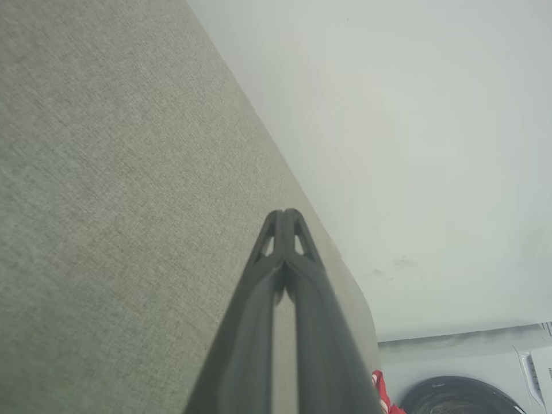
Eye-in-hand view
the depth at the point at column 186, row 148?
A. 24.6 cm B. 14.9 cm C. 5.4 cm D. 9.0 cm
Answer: A
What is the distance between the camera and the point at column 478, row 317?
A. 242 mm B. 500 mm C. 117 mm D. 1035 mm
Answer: D
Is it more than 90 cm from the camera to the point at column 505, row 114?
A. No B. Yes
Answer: A
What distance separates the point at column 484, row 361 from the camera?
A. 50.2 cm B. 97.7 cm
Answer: B
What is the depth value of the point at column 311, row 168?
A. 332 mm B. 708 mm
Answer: B
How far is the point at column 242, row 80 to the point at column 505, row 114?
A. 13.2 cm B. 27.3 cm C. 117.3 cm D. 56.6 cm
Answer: D
